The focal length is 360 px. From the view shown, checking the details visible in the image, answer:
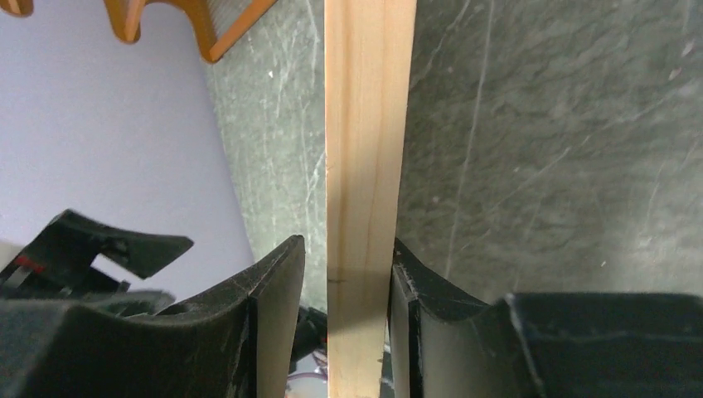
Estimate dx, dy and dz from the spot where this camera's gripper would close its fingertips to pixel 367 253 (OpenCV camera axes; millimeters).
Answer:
(9, -1, -36)

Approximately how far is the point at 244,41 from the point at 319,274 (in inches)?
17.00

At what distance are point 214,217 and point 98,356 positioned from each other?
888 mm

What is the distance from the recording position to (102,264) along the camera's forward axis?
1.241ft

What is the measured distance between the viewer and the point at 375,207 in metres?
0.11

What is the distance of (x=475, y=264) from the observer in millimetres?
364

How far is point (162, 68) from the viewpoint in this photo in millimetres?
793

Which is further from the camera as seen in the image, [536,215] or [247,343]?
[536,215]

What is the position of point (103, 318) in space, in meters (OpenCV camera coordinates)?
(-0.026, 0.013, 0.037)

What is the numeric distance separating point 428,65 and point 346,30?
279mm

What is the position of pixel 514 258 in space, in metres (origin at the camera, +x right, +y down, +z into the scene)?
(0.143, 0.056, 0.328)

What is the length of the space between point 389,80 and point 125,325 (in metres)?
0.08

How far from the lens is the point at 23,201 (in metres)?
0.66

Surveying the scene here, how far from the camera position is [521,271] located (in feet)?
1.07

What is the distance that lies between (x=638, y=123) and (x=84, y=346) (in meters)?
0.29

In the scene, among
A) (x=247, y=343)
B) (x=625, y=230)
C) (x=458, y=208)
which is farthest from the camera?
(x=458, y=208)

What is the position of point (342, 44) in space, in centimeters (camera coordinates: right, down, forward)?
(-0.4, -3.9, 9.1)

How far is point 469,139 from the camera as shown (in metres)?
0.33

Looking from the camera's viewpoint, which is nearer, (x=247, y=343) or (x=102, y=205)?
(x=247, y=343)

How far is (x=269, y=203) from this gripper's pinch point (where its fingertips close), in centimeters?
60.7

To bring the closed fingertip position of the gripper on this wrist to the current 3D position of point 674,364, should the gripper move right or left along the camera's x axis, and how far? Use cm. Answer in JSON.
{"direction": "right", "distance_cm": 3.2}

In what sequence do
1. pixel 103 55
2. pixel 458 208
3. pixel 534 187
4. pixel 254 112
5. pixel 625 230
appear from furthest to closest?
pixel 103 55, pixel 254 112, pixel 458 208, pixel 534 187, pixel 625 230

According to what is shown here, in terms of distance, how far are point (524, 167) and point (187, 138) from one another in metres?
0.76

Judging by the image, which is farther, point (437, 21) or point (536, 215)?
point (437, 21)

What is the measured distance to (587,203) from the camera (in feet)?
0.88

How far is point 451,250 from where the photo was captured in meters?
0.39

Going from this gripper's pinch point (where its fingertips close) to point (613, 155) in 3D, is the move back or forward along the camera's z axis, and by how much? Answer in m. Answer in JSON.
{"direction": "forward", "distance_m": 0.097}
